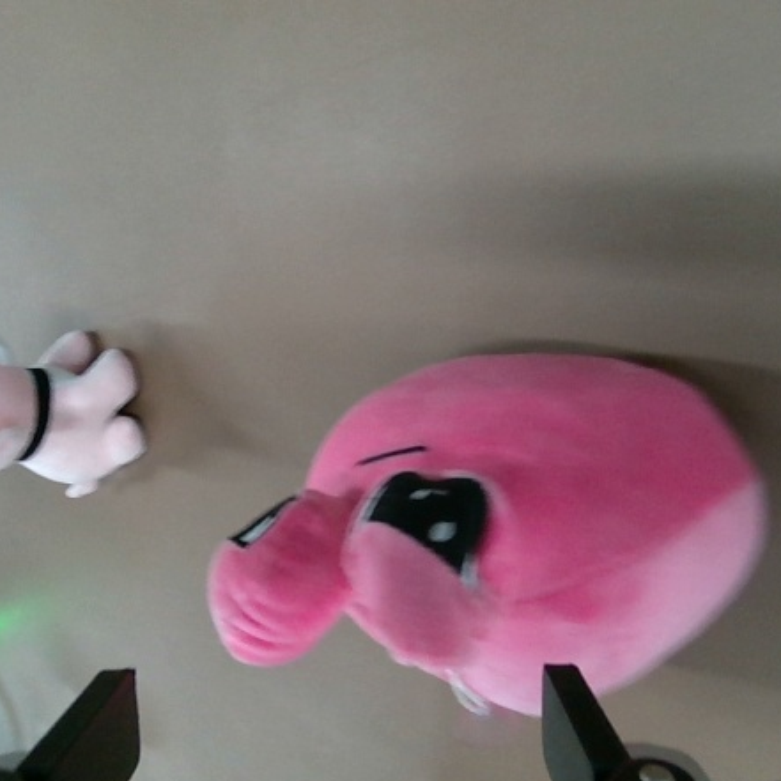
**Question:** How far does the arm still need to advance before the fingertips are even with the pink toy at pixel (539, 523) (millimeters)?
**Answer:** 43

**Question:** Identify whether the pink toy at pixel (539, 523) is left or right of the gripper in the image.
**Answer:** right

